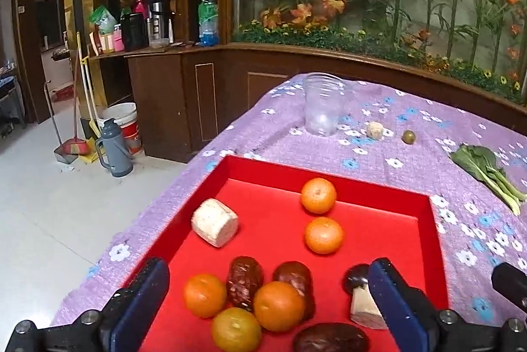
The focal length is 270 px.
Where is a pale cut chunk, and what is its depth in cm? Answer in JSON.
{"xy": [215, 222], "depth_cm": 22.1}
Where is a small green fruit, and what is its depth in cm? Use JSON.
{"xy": [409, 136], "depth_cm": 40.9}
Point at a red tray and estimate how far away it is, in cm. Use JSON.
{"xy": [436, 240], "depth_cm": 20.6}
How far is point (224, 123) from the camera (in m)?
1.604
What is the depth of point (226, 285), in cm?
18.9
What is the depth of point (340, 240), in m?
0.224
